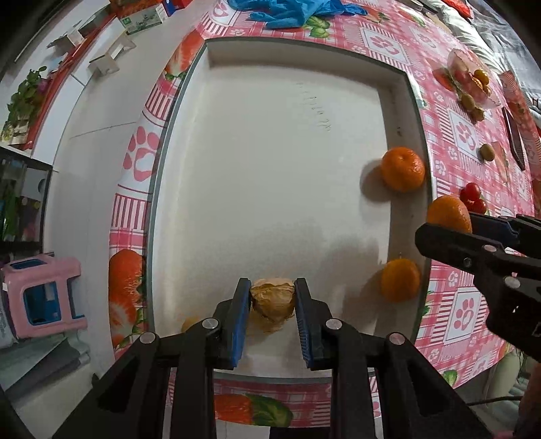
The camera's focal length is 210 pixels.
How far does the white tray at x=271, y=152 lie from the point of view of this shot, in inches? 6.3
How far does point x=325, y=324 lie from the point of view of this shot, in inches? 3.0
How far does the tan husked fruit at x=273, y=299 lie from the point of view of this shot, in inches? 4.2
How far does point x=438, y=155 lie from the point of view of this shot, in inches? 6.7
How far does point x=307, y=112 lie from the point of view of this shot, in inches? 6.4
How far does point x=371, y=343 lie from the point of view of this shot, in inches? 2.6
